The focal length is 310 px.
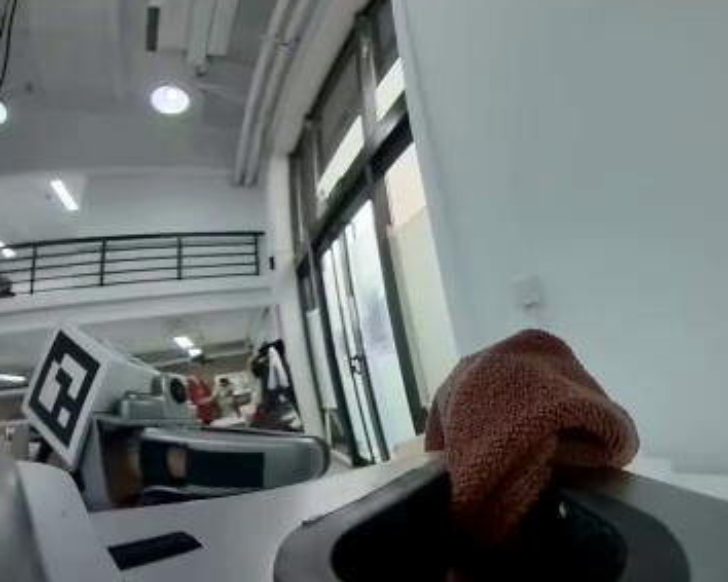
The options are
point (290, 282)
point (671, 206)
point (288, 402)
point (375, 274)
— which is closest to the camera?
point (671, 206)

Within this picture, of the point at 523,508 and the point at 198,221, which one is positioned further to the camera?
the point at 198,221

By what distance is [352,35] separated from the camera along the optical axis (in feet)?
9.906

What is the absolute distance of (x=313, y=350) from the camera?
3.949m

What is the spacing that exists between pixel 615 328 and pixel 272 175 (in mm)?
5071

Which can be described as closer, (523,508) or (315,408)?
(523,508)

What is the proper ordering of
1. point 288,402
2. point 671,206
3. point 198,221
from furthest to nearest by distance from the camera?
1. point 198,221
2. point 288,402
3. point 671,206

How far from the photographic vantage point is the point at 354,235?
2.694m

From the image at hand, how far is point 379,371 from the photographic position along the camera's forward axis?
7.706ft

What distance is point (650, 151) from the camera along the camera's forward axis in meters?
0.436

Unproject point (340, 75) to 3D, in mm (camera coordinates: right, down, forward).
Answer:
(-418, -2431, 3310)

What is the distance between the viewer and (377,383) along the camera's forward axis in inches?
94.62

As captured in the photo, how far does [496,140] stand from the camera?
2.836 feet

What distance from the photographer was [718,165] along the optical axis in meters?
0.306

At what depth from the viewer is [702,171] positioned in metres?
0.339

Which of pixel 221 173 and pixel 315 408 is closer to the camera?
pixel 315 408

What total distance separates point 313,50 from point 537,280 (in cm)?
391.4

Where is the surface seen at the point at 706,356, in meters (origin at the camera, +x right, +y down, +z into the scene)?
(0.628, 0.130, 0.342)

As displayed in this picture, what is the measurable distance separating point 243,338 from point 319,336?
1.832m

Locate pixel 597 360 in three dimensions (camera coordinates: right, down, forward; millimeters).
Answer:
(540, 172, 584)

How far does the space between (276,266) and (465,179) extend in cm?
367.7

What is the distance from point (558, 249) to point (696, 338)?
1.321 ft

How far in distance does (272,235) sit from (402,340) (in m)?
3.179
